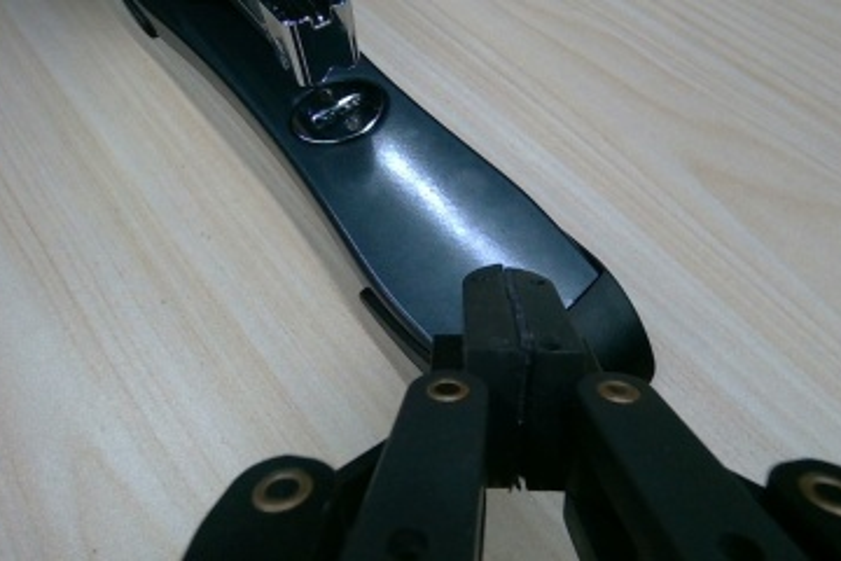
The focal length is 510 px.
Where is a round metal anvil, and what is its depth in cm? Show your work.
Pixel: (339, 111)
Opposite edges: (293, 119), (383, 104)
Size in the image = √((383 - 293)² + (119 - 104)²) = 91 px
Real size ≈ 2.5 cm
Depth = focal length · real size / size in the image = 510 · 2.5 / 91 = 14.0 cm
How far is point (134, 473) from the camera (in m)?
0.112
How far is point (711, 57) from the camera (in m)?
0.182
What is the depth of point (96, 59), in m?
0.173
